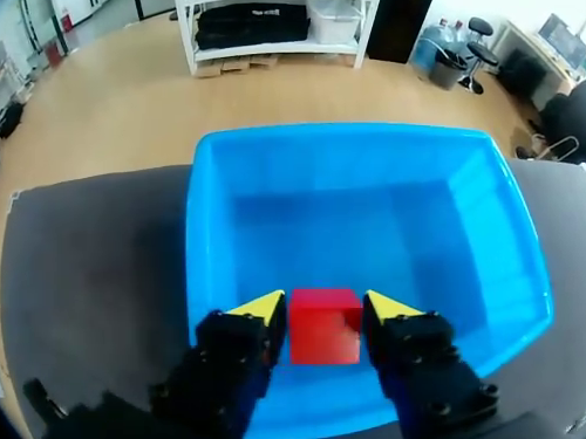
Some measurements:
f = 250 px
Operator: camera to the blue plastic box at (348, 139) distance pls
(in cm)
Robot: 14.5 centimeters
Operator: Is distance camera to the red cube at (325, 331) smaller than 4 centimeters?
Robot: Nope
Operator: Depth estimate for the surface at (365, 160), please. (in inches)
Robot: 6.5 inches
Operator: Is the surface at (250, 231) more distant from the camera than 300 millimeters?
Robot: Nope
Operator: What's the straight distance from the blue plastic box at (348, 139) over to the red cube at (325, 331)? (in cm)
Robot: 11.1 centimeters
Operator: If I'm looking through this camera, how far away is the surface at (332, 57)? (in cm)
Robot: 141.5 centimeters
